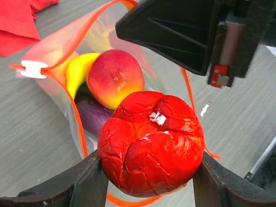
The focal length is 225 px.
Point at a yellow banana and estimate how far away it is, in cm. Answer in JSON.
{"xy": [79, 73], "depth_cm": 30.2}
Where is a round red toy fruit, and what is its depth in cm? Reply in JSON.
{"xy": [151, 143], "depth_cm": 10.8}
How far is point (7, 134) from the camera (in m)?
0.338
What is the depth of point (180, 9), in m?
0.139
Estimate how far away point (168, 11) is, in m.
0.143
